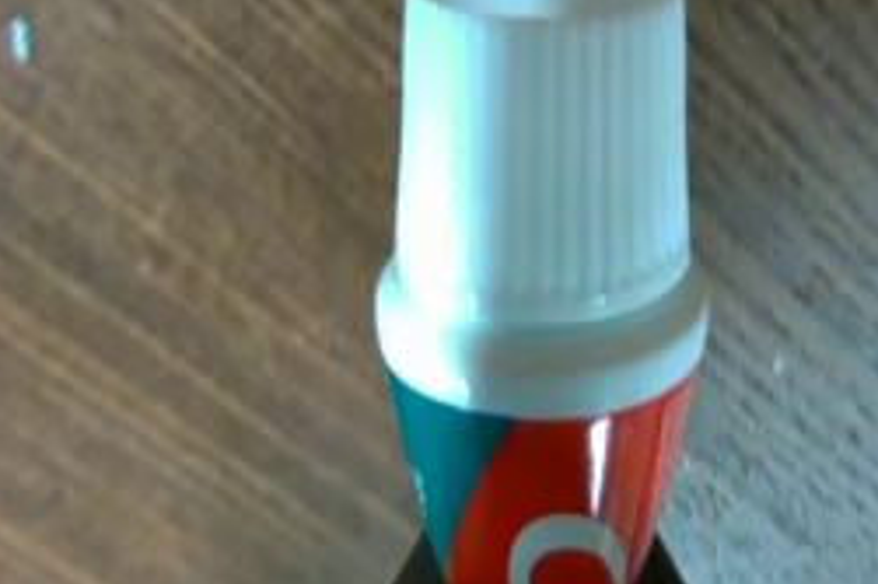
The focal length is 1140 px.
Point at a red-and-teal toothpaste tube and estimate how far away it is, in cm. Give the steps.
Position in the image: (536, 288)
Endpoints: (393, 372), (694, 372)
Apparent span = 694 - 393 = 301 px
True span ≈ 1.8 cm
Distance from the camera = focal length * true span / apparent span = 1140 * 1.8 / 301 = 6.8 cm
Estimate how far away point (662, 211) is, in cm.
6.6
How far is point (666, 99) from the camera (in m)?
0.065
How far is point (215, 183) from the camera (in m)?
0.087
